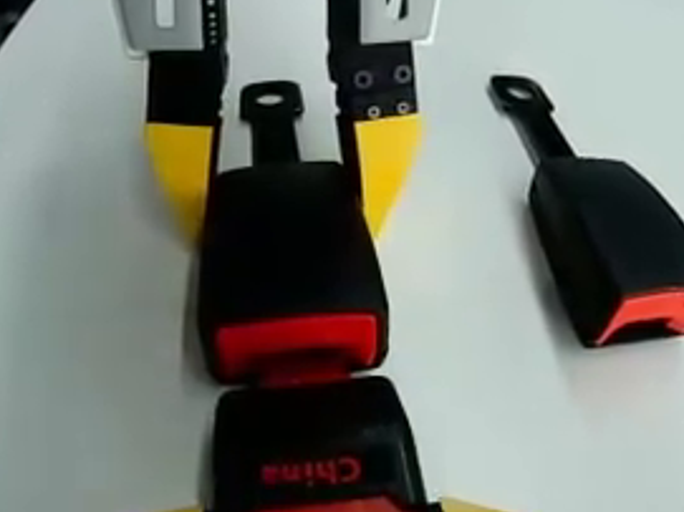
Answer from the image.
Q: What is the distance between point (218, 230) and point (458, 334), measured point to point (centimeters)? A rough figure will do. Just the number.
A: 8
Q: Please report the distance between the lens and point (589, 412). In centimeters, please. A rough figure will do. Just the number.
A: 15
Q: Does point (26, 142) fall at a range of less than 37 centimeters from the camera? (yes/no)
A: yes
